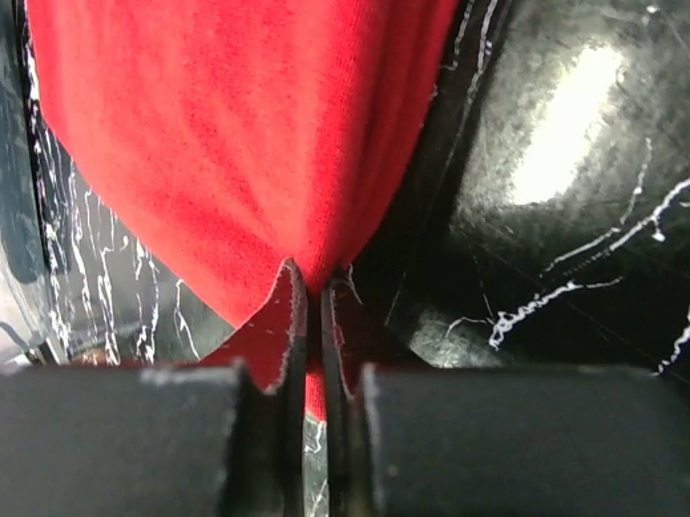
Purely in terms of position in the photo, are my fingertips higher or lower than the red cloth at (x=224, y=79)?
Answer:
lower
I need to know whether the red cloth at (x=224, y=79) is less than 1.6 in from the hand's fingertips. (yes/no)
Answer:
no
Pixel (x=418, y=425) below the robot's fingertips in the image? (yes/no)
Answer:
yes
